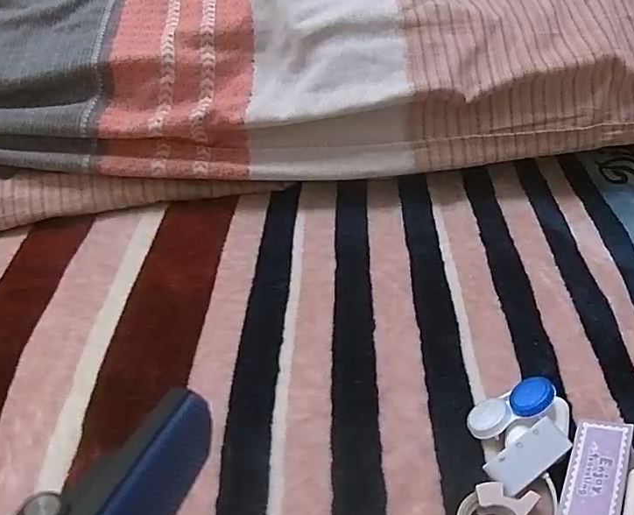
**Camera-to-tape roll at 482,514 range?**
28.7 cm

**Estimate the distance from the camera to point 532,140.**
51.7 cm

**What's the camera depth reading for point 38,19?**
51.0 cm

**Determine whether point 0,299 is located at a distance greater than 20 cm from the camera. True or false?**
true

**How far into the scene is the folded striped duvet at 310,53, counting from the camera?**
51.6 cm

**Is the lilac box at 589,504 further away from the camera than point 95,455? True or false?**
false

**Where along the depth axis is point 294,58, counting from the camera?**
51.8 cm

